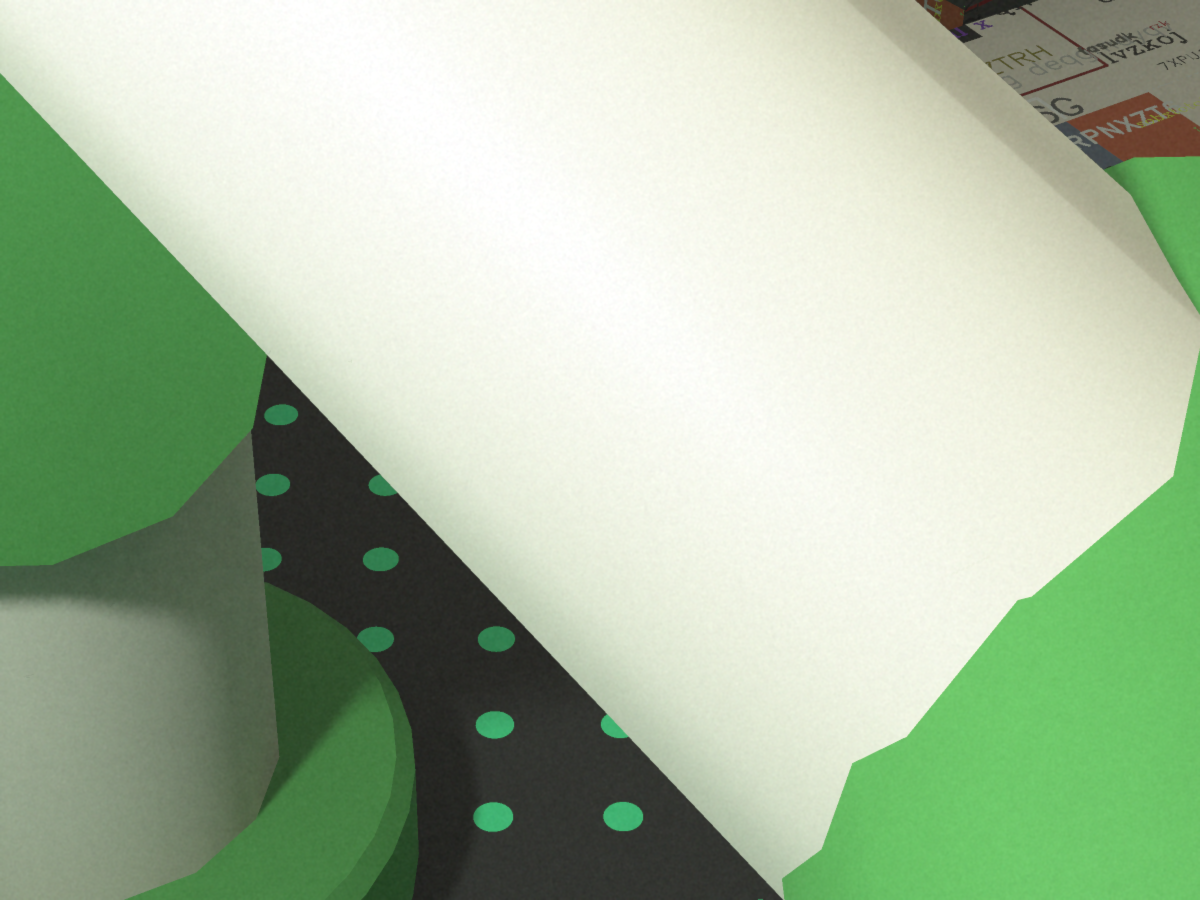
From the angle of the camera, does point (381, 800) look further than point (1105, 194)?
Yes

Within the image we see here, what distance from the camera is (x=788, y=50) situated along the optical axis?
28.2cm

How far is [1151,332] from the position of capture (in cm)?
27.2

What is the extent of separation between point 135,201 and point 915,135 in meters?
0.097

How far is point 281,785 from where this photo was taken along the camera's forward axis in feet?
1.880

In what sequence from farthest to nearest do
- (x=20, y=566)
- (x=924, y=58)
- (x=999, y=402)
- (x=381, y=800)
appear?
1. (x=381, y=800)
2. (x=20, y=566)
3. (x=924, y=58)
4. (x=999, y=402)

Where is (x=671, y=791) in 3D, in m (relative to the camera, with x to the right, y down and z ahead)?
(0.017, 0.080, 0.621)

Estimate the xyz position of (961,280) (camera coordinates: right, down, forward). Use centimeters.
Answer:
(3.7, -1.7, 26.9)

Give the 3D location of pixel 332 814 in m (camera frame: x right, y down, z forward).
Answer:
(-0.057, 0.078, 0.567)

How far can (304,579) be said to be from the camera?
2.222ft

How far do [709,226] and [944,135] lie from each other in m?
0.028

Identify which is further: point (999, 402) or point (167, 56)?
point (167, 56)

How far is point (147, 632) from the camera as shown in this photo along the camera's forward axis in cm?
50.8

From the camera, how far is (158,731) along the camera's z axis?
0.525 metres

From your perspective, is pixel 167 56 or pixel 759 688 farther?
pixel 167 56

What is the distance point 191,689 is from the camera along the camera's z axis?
0.525 metres

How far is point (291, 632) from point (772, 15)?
35.0 cm

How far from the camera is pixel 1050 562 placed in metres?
0.258

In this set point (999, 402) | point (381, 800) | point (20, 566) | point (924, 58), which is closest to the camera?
point (999, 402)

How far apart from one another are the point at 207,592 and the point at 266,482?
0.629 ft

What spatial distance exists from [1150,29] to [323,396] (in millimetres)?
622

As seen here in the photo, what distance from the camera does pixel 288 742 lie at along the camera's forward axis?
0.583 meters
